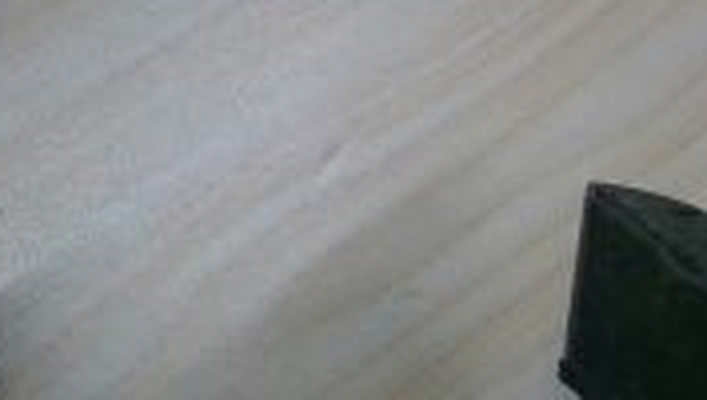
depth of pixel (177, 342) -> 11.3 cm
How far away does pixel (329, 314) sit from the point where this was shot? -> 12.1 cm
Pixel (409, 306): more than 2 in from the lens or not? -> yes
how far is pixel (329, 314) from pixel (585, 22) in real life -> 7.0 cm
